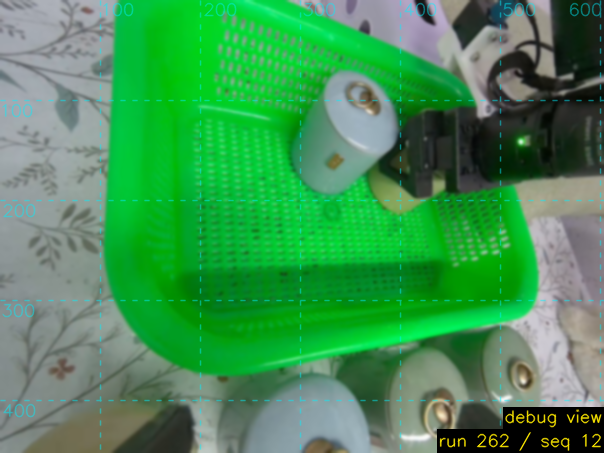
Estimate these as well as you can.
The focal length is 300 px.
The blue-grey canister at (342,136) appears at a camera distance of 9.9 inches.
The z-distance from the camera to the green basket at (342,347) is 7.1 inches.
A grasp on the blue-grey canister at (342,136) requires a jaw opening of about 3.1 inches.
